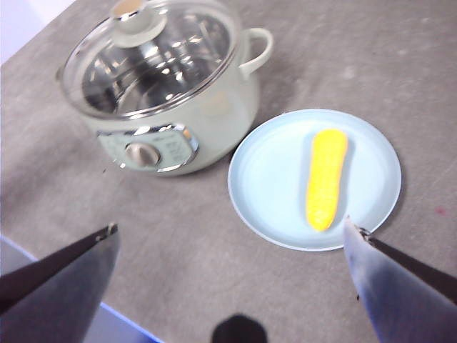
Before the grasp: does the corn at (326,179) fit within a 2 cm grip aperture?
No.
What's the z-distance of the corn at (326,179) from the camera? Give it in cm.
About 36.5 cm.
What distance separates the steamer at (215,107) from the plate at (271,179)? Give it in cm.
About 11.9 cm.
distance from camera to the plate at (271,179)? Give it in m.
About 0.417 m.
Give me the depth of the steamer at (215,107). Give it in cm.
About 37.4 cm.
